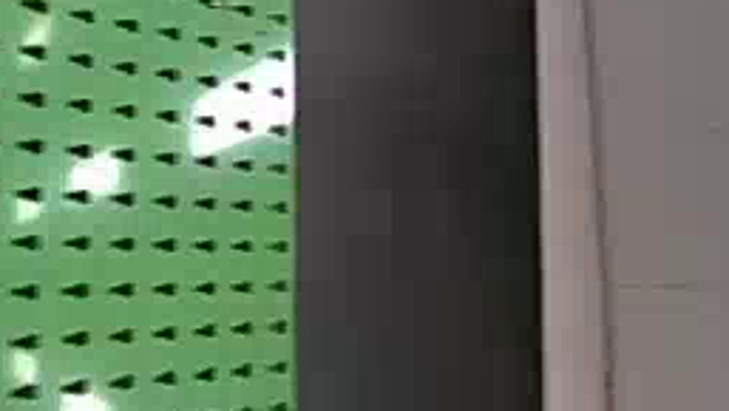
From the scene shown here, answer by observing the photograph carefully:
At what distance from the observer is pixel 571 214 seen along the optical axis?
133.4 centimetres

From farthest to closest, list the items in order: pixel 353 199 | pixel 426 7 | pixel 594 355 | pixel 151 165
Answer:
pixel 594 355 → pixel 426 7 → pixel 353 199 → pixel 151 165

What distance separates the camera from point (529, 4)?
1.235 metres

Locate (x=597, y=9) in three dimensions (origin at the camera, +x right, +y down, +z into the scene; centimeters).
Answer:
(50.7, -43.2, 143.7)

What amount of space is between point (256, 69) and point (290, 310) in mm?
307

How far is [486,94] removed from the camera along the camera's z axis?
3.741 ft

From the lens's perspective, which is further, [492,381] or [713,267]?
[713,267]

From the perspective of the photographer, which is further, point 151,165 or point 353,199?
point 353,199

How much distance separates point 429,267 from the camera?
1.027 metres

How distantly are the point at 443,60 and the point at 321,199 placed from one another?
357mm

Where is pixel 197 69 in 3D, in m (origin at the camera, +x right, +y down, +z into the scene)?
(-0.199, -0.162, 0.711)

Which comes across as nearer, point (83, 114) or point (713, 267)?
point (83, 114)

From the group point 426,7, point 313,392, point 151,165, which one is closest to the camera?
point 151,165

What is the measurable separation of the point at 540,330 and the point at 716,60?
0.608 meters

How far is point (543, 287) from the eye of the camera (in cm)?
120.7

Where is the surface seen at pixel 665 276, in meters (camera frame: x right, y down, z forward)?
(0.591, 0.142, 1.300)

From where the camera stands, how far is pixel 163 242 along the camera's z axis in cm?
67.3

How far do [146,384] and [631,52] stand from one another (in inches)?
47.16

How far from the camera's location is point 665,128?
131.3 centimetres

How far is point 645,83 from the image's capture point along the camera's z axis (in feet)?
4.430

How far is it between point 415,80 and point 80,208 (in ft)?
1.983

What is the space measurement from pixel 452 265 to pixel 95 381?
2.063 ft

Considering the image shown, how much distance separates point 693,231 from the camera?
49.74 inches
